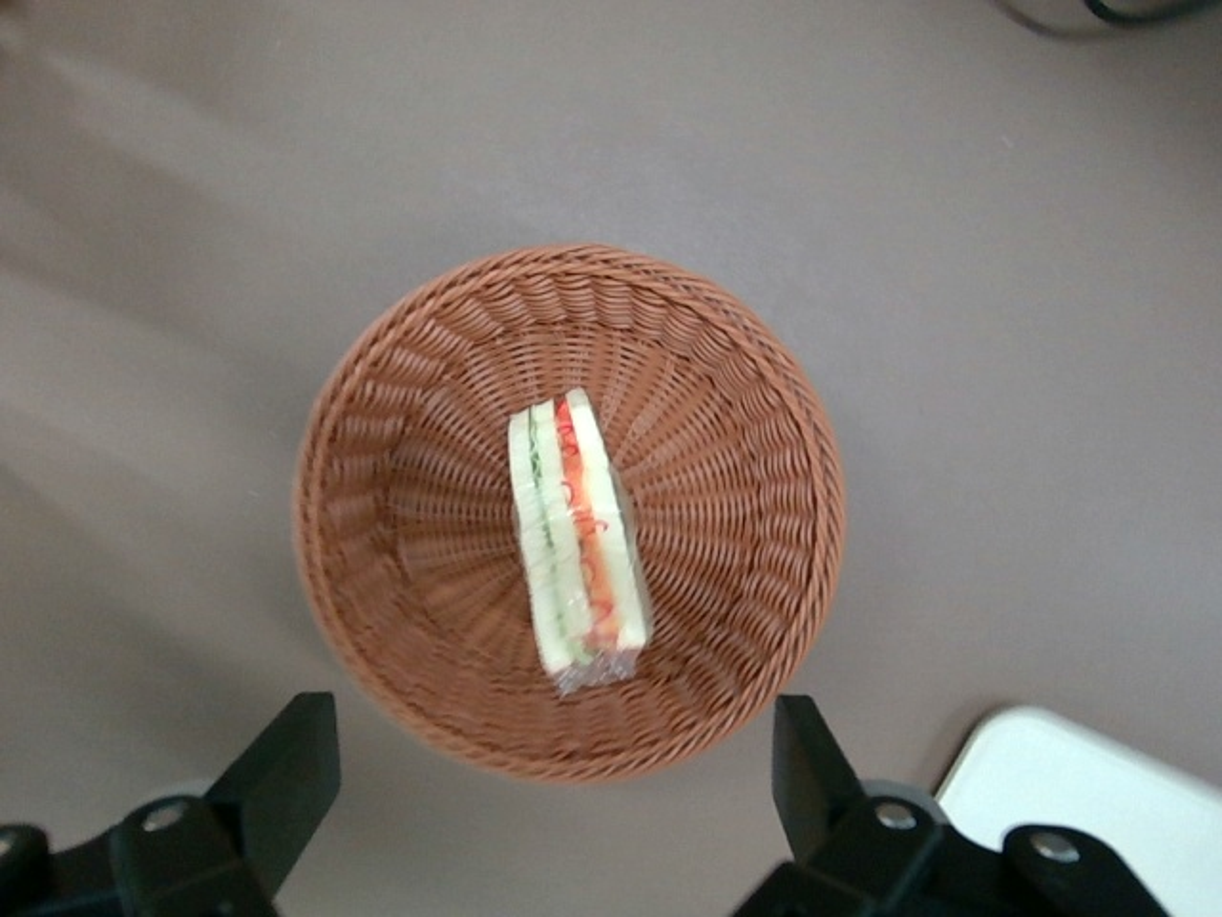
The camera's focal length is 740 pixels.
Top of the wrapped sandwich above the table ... 0.13 metres
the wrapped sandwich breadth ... 0.05 metres
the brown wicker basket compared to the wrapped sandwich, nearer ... the wrapped sandwich
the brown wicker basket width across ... 0.29 metres
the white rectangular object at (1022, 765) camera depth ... 0.47 metres
